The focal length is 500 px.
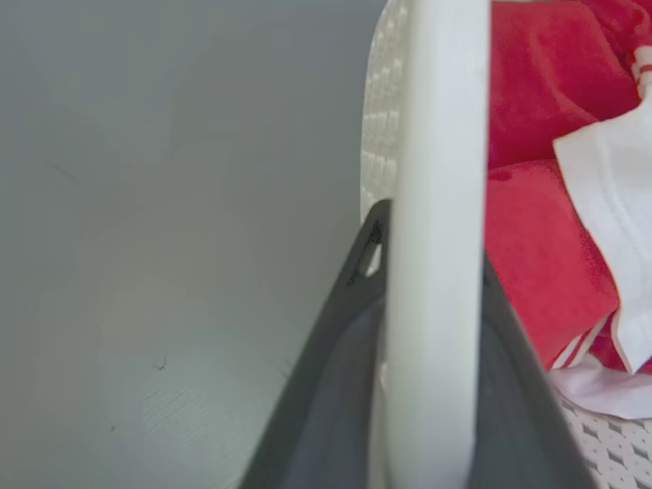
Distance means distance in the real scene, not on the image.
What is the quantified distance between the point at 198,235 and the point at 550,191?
147 mm

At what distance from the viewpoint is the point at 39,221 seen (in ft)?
0.707

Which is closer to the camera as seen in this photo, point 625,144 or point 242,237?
point 625,144

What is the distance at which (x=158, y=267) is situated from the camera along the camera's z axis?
22.6 cm

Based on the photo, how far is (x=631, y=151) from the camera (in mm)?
155

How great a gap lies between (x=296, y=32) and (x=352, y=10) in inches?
1.05

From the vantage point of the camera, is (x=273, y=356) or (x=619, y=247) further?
(x=273, y=356)

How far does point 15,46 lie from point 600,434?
0.280 m

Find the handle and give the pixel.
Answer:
[436, 141]

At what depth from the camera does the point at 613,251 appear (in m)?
0.166

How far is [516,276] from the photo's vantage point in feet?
0.549

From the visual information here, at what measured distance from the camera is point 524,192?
0.546ft

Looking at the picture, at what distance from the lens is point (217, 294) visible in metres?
0.232

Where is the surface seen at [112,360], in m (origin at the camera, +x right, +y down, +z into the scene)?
(-0.092, 0.050, 0.235)

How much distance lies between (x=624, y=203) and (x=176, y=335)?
7.63 inches

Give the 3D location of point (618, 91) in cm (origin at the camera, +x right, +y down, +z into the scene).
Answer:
(10.2, -5.3, 15.4)

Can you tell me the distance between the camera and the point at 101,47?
198mm
